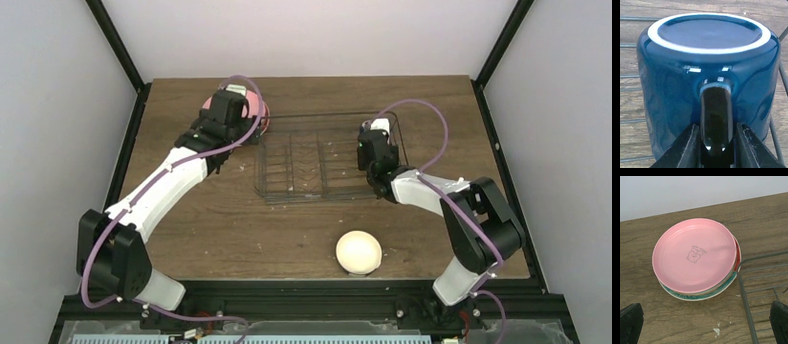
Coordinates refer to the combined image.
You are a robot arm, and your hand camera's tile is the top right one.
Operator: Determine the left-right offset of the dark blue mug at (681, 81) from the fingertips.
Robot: Left by 0.7 inches
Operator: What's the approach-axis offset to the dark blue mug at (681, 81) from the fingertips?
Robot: 0.5 inches
